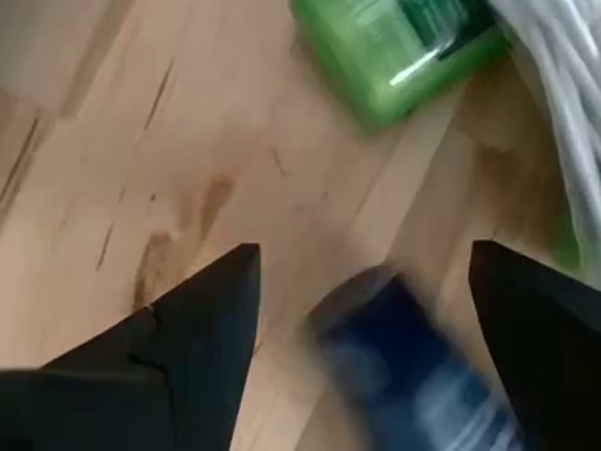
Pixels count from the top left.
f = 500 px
### Measured only along the gripper's pointing direction, how far away from the fingertips is the green bottle? No need to be exact.
2 cm

### in the cam frame, jaws up or down toward the green bottle
Up

